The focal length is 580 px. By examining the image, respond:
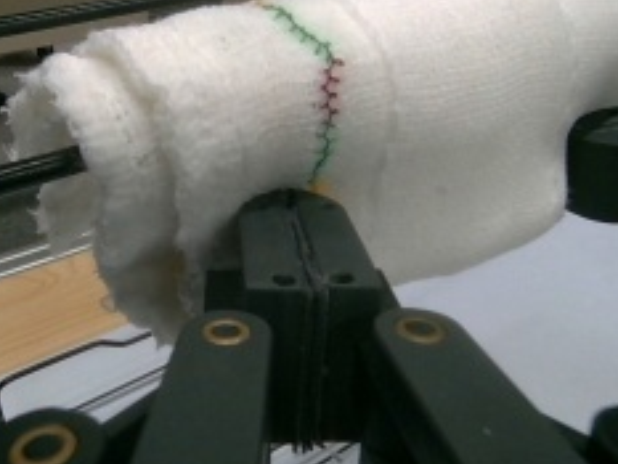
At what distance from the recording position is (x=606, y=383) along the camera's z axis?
1.374ft

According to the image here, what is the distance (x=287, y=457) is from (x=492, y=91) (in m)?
0.267

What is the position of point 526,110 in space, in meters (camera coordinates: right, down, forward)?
(0.047, -0.027, 0.133)

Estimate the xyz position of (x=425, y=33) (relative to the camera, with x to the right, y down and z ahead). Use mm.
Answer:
(21, -36, 106)

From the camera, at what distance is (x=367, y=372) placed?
0.076m

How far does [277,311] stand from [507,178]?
0.082 metres

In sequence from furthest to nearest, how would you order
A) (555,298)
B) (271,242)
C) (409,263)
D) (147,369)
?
(555,298) > (147,369) > (409,263) > (271,242)

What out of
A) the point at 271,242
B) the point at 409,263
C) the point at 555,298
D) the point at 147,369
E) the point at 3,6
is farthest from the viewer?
the point at 3,6

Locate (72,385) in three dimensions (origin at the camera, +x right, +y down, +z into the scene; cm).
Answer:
(-14.3, 9.4, 33.6)

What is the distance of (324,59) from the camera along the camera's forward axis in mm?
95

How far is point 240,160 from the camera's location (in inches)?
3.68

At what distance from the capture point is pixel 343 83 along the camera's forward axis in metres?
0.097

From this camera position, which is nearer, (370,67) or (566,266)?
(370,67)

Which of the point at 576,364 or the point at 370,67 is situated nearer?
the point at 370,67

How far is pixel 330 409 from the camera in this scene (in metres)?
0.081

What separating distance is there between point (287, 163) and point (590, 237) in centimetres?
50.4

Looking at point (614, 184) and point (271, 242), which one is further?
point (614, 184)

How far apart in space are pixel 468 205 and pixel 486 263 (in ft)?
1.223

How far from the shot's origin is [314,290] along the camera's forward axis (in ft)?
0.249

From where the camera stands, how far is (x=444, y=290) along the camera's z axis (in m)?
0.458

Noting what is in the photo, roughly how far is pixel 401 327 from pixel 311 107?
0.138 feet

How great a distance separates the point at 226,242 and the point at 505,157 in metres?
0.068

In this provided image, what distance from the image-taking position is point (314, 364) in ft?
0.259
